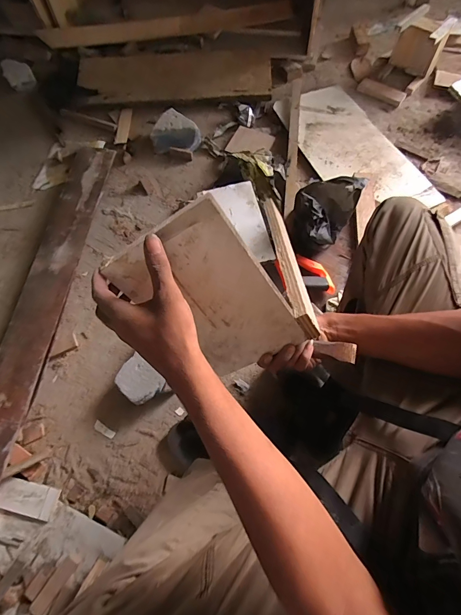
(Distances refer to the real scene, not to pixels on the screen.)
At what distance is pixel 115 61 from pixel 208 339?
1182 millimetres

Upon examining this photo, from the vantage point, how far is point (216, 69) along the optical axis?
114.0 centimetres

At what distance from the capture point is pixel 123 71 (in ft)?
3.707

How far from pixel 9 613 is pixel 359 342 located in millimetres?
797

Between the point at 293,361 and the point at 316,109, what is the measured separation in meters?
0.952

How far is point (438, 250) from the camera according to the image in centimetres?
51.1

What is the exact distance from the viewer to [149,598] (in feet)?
1.181

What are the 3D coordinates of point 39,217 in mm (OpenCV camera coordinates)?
(-554, -261, 960)

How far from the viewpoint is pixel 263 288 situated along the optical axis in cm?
39.3

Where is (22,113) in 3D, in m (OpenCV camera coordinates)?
(-0.712, -0.666, 1.132)

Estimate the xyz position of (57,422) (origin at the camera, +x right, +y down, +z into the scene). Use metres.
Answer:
(-0.392, 0.260, 0.749)

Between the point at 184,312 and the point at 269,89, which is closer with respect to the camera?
the point at 184,312

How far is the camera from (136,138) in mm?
1046

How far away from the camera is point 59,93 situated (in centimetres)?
114.1

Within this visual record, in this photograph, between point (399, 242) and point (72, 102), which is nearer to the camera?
point (399, 242)

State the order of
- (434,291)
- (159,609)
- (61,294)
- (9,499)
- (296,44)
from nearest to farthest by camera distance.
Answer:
(159,609), (434,291), (9,499), (61,294), (296,44)

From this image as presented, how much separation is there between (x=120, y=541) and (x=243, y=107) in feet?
3.923

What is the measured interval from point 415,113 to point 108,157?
987 mm

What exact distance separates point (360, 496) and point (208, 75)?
1.295 m

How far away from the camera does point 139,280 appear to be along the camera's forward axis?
37.3 cm

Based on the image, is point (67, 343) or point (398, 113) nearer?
point (67, 343)

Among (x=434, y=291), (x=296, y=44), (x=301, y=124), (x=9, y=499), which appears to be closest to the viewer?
(x=434, y=291)

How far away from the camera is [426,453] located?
34.9cm
